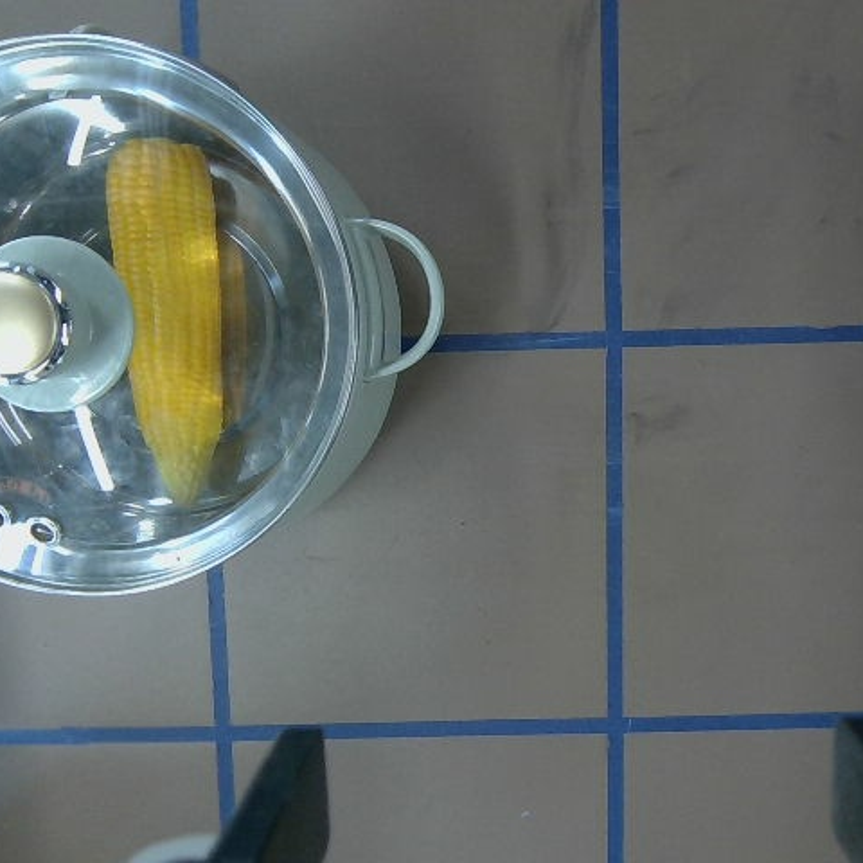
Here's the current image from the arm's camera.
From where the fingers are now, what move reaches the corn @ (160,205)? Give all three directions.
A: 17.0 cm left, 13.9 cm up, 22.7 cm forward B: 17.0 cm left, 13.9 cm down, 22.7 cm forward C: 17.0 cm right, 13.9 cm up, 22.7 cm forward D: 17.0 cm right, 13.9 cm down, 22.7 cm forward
A
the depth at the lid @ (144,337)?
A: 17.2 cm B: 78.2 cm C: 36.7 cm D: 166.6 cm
C
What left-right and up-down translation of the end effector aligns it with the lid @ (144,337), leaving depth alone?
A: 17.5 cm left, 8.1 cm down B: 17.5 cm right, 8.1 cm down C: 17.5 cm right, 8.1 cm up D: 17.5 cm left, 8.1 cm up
D
